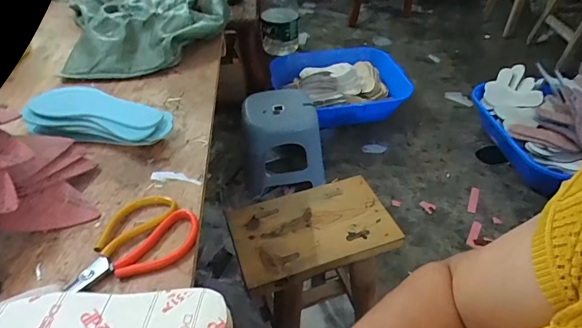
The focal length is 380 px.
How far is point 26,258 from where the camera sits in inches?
16.90

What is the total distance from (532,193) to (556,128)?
0.256 m

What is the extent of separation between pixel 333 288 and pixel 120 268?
706 mm

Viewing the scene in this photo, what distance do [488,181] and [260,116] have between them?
0.920m

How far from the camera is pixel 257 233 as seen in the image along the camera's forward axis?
0.772 m

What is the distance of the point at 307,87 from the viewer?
172.0 cm

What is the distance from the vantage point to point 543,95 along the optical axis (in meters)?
1.528

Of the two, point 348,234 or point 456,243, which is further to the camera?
point 456,243

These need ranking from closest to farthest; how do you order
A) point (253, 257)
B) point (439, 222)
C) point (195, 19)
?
point (253, 257)
point (195, 19)
point (439, 222)

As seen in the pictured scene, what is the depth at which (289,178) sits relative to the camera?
4.648 ft

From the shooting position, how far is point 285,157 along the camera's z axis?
1552mm

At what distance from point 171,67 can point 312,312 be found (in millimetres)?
751

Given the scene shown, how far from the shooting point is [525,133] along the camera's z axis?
1.418 m

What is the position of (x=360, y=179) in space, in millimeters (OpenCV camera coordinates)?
(158, 35, 874)

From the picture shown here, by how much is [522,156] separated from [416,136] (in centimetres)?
40.1

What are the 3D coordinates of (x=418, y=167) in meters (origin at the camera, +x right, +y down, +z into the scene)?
(0.513, 0.015, 1.548)

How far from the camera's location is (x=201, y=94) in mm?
674

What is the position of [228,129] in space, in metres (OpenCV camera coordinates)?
(-0.272, -0.148, 1.666)

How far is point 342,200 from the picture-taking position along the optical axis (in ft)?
2.725

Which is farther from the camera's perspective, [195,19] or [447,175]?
[447,175]

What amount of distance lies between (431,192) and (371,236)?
0.770m

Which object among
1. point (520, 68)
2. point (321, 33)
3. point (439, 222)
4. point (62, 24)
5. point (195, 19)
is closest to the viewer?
point (195, 19)

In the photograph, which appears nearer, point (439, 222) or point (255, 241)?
point (255, 241)
